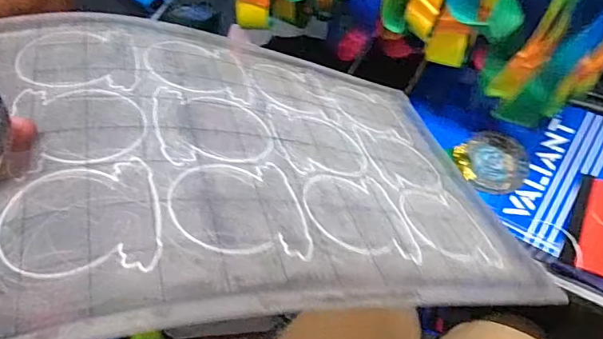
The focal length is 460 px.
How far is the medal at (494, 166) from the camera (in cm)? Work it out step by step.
Opposite edges: (453, 159), (529, 159)
True span ≈ 7.5 cm
Span in pixels = 529 − 453 = 76 px
Distance = focal length × true span ÷ span in pixels = 460 × 7.5 ÷ 76 = 45.4 cm
